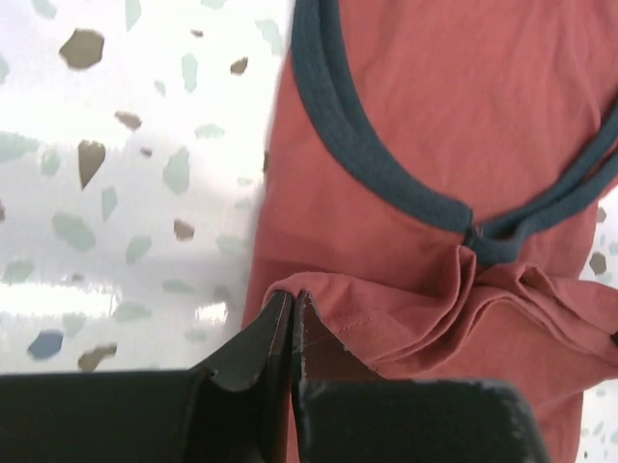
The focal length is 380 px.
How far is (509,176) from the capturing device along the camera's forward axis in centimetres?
24.3

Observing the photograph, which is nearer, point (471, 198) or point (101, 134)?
point (101, 134)

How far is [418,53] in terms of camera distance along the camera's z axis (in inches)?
8.28

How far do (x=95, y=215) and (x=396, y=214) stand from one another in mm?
154

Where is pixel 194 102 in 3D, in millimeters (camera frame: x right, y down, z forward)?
(-57, -63, 178)

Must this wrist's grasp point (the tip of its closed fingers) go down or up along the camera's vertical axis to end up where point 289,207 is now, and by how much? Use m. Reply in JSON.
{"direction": "up", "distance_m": 0.038}

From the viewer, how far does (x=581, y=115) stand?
255mm

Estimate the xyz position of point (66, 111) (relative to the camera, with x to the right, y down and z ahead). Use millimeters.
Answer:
(-109, -54, 162)

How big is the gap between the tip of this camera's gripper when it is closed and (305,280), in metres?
0.015

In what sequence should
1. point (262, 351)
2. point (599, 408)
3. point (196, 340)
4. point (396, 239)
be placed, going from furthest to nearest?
1. point (599, 408)
2. point (396, 239)
3. point (196, 340)
4. point (262, 351)

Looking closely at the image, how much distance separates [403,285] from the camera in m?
0.224

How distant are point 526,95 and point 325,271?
0.566 feet

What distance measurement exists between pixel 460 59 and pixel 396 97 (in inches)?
1.92

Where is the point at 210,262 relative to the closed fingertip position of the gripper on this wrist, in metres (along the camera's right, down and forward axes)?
(-0.046, -0.010, 0.044)

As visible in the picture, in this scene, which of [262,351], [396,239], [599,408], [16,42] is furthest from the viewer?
[599,408]

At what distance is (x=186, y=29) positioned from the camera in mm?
172

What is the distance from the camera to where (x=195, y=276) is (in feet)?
0.626

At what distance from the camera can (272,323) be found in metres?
0.103

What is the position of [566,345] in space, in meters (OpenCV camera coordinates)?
(0.137, 0.061, 0.203)

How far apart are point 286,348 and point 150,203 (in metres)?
0.124

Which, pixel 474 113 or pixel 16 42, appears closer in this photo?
pixel 16 42

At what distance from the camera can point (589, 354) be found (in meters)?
0.206

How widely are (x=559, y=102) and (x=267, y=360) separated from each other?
267 mm

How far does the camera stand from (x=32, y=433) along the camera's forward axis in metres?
0.030

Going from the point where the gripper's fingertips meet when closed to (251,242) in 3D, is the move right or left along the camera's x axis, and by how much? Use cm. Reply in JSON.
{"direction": "left", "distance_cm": 2.5}

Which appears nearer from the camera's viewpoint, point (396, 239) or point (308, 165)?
point (308, 165)

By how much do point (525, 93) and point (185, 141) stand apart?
21.0 centimetres
